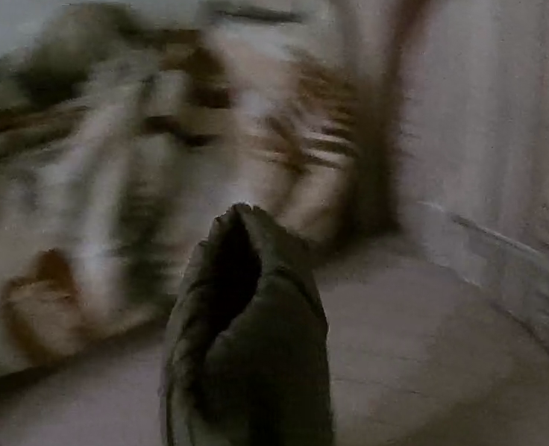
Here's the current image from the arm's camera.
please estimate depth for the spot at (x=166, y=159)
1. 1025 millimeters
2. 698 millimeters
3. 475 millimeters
3. 475 millimeters

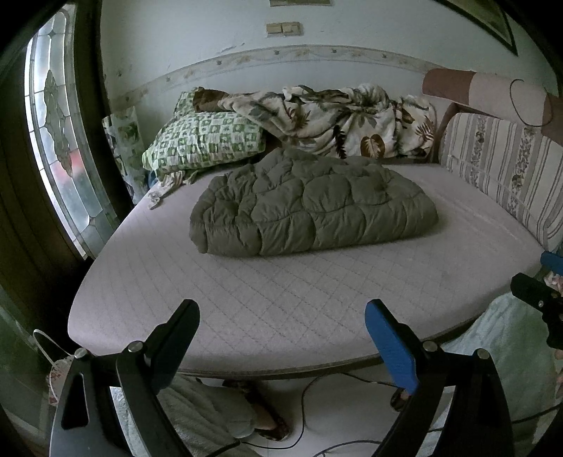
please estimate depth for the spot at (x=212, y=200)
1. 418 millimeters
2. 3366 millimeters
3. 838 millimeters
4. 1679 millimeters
1. 418 millimeters

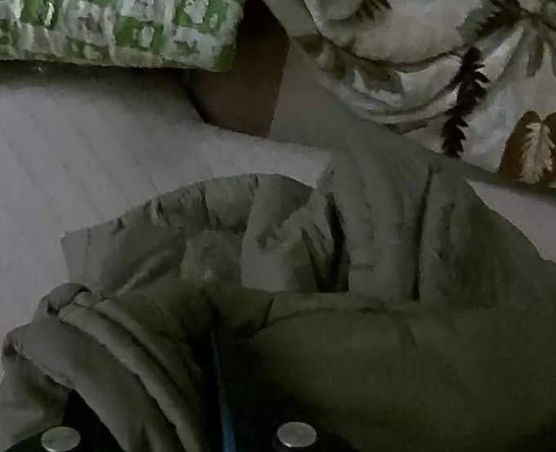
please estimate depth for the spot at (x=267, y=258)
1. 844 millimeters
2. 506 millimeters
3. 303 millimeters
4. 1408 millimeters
3. 303 millimeters

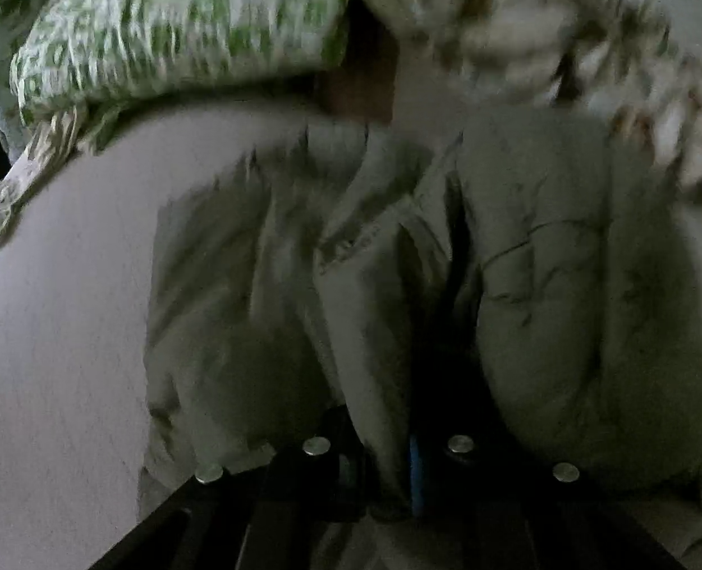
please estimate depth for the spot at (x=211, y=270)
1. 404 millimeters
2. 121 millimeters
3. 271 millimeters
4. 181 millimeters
4. 181 millimeters

